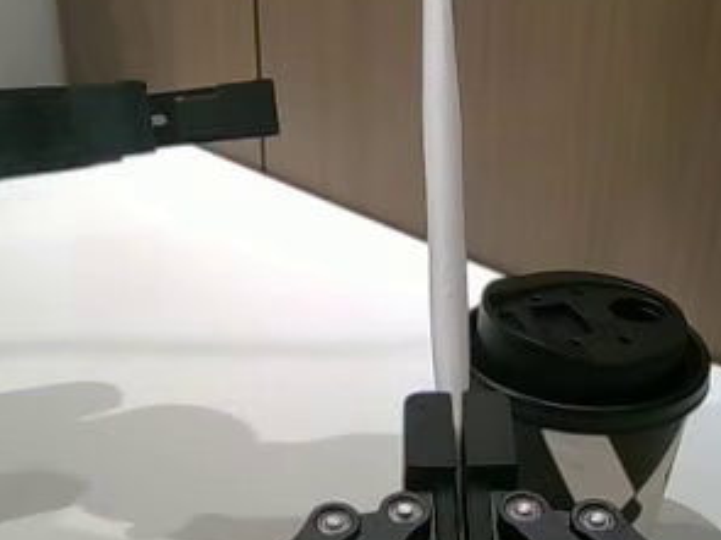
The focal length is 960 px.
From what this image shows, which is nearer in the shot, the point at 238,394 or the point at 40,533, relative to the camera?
the point at 40,533

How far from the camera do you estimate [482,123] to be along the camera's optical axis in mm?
593

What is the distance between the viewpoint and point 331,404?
48.7 cm

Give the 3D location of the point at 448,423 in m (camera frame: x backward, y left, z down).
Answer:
(-0.171, -0.016, 0.027)

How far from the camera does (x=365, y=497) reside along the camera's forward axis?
1.377 feet

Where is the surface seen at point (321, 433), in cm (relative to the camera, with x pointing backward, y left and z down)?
(-46.3, 1.8, 7.9)

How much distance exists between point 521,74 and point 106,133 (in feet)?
1.08

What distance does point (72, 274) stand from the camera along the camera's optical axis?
630 mm

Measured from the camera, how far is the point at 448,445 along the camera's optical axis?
0.17 metres

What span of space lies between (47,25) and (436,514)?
998mm

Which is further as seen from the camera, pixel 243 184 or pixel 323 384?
pixel 243 184

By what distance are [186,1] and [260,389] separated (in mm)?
445

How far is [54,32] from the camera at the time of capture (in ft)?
3.43

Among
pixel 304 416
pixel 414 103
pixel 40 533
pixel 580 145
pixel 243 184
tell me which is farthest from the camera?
pixel 243 184

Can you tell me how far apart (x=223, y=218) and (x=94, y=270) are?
11.0cm

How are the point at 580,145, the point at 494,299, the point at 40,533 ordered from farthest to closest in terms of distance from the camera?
the point at 580,145
the point at 40,533
the point at 494,299

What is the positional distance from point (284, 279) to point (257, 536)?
0.24 metres

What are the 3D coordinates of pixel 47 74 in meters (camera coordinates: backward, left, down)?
(-1.063, 0.342, -0.214)

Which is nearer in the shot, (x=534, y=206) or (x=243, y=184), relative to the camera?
(x=534, y=206)

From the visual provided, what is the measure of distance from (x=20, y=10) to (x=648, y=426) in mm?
902

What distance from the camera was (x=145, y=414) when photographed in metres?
0.48

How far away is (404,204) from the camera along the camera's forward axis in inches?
26.44

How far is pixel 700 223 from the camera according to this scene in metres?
0.49
